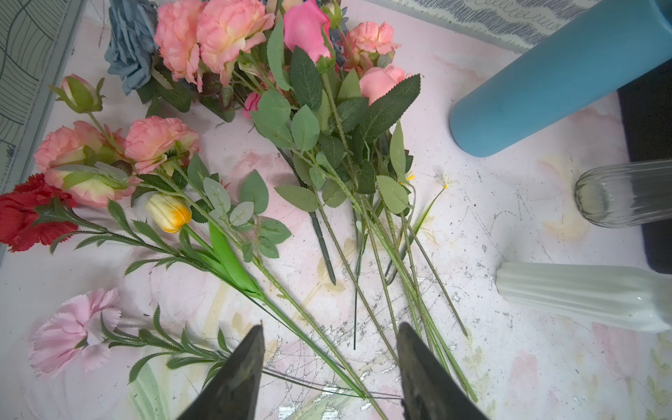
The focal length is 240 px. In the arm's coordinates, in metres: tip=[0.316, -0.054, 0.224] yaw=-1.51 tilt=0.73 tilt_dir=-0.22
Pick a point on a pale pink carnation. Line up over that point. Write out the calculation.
Pale pink carnation: at (71, 330)
Going straight down, the gripper lands at: (291, 287)
Offset right in the image ≈ -0.193 m
Offset up in the image ≈ -0.024 m
Image right, in the arm's axes = (cos(yaw), sin(yaw)) = (cos(-1.51), sin(-1.51)) = (0.061, -0.998)
Image up, in the arm's axes = (-sin(yaw), cos(yaw)) = (0.998, 0.061)
Move = offset right × image right + offset up × image up = -0.193 × (0.061, -0.998) + (-0.024) × (0.998, 0.061) = (-0.036, 0.191) m
New position = tip + move = (0.316, -0.054) + (-0.036, 0.191) = (0.280, 0.137) m
Distance to move = √((-0.036)² + 0.191²) = 0.194 m
Lined up to begin with (within 0.02 m)? 0.194 ≥ 0.02, so no
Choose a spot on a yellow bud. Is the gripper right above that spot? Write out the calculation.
Yellow bud: at (169, 210)
Going straight down, the gripper lands at: (291, 287)
Offset right in the image ≈ -0.131 m
Offset up in the image ≈ 0.078 m
Image right, in the arm's axes = (cos(yaw), sin(yaw)) = (cos(-1.51), sin(-1.51)) = (0.061, -0.998)
Image up, in the arm's axes = (-sin(yaw), cos(yaw)) = (0.998, 0.061)
Move = offset right × image right + offset up × image up = -0.131 × (0.061, -0.998) + 0.078 × (0.998, 0.061) = (0.070, 0.135) m
New position = tip + move = (0.316, -0.054) + (0.070, 0.135) = (0.386, 0.081) m
Distance to move = √(0.070² + 0.135²) = 0.152 m
Lined up (within 0.02 m)? 0.152 ≥ 0.02, so no
